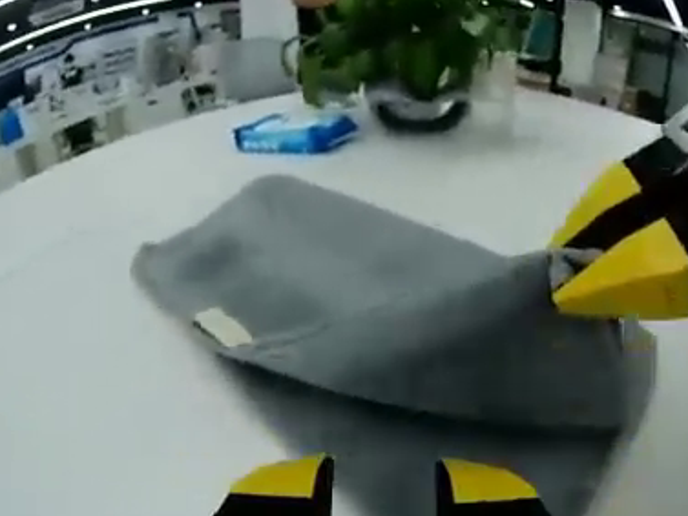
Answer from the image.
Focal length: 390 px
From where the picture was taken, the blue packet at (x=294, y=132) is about 537 millimetres away.
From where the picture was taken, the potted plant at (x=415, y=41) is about 495 millimetres away.
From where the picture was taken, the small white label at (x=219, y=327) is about 222 millimetres away.
